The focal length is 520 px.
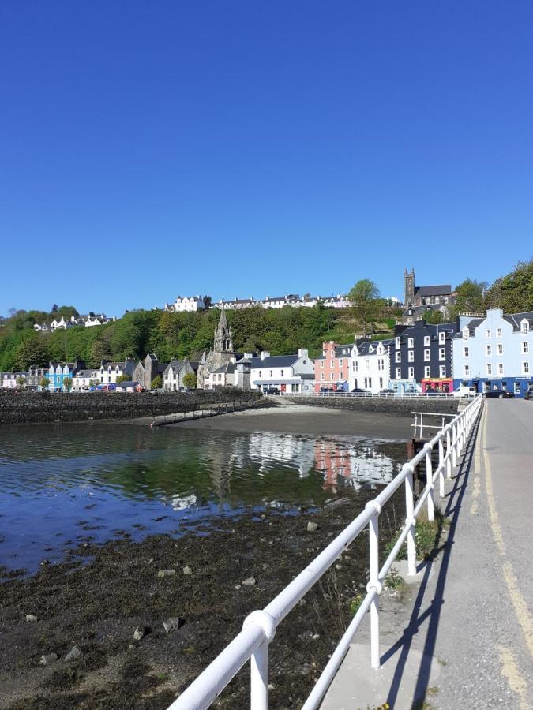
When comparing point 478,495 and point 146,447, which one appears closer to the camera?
point 478,495

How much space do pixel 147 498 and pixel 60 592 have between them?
8.55 m

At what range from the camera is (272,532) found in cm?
1310

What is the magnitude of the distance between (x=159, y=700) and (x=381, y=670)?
295 centimetres

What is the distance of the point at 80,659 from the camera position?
7.02 m

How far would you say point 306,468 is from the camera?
79.2 feet

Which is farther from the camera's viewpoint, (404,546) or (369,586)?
(404,546)

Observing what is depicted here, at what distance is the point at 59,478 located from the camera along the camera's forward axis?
22.9m

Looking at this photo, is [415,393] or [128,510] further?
[415,393]

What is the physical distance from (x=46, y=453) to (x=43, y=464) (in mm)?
5383

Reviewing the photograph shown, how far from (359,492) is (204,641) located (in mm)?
11738

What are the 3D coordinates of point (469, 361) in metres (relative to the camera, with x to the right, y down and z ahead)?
(27.63, 0.91, 70.38)

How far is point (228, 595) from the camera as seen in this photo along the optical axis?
353 inches

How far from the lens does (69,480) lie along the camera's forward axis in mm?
22484

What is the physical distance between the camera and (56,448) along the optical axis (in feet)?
116

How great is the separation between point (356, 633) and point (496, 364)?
2695 inches

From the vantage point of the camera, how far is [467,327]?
70.9 meters

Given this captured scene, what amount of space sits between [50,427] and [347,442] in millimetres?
36208

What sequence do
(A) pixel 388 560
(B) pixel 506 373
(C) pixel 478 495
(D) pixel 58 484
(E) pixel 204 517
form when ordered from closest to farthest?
(A) pixel 388 560
(C) pixel 478 495
(E) pixel 204 517
(D) pixel 58 484
(B) pixel 506 373

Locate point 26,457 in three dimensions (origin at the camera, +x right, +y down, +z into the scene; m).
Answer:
(-14.23, 6.06, 30.64)

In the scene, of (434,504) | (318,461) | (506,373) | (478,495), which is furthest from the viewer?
(506,373)

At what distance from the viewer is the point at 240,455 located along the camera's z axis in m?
29.8

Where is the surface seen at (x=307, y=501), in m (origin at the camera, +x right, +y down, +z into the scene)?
(1.35, 4.82, 17.00)
